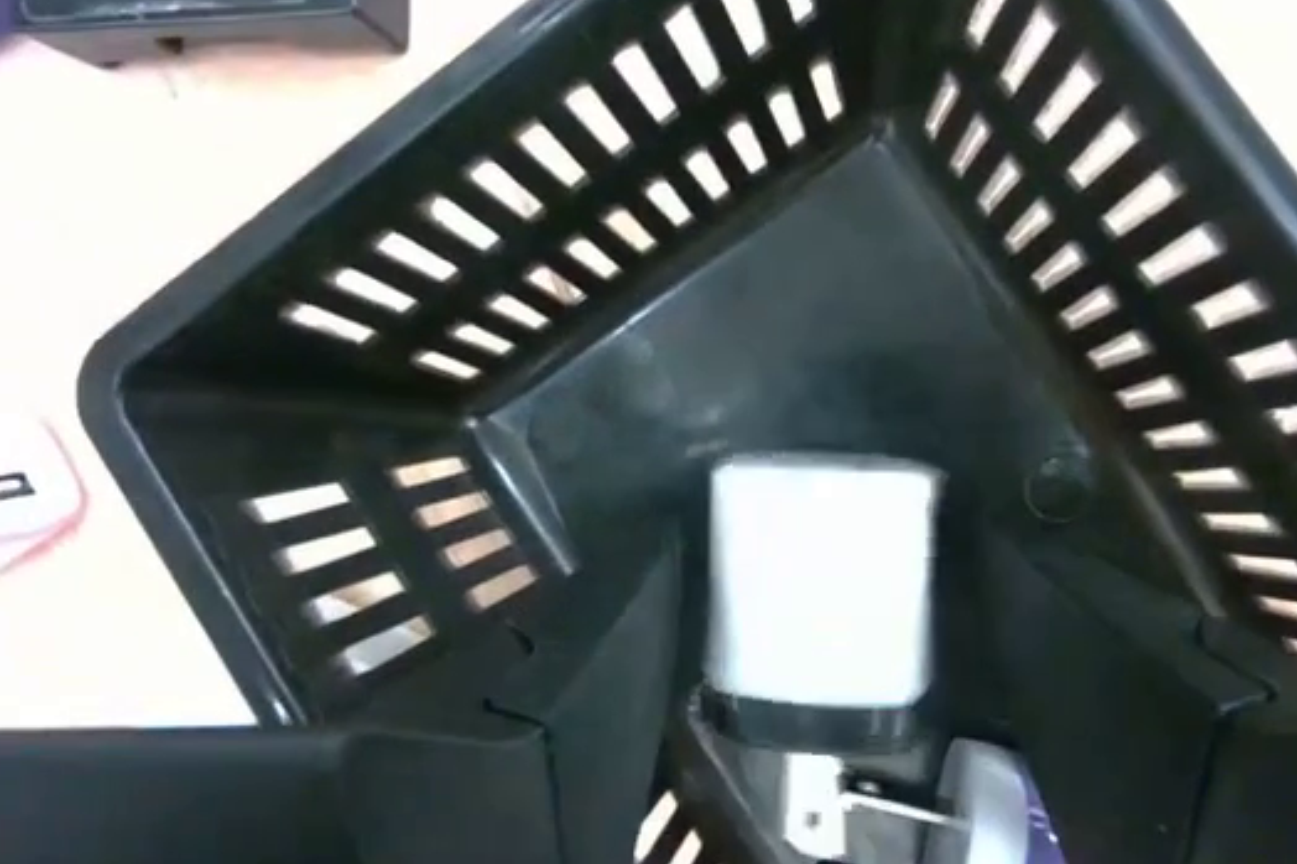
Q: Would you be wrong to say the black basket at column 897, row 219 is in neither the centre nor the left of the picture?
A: No.
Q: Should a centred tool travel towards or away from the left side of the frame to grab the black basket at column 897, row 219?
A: Away from.
